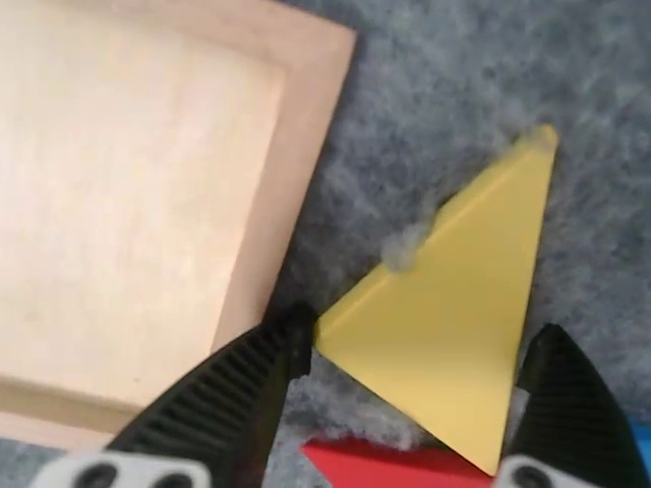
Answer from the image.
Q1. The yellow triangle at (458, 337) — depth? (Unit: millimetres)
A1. Roughly 108 mm.

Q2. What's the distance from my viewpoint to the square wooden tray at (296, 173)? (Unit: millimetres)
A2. Roughly 90 mm.

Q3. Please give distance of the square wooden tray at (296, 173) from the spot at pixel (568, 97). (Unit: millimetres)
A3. Roughly 55 mm.

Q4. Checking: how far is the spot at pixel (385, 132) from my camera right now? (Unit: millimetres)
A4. Roughly 94 mm.

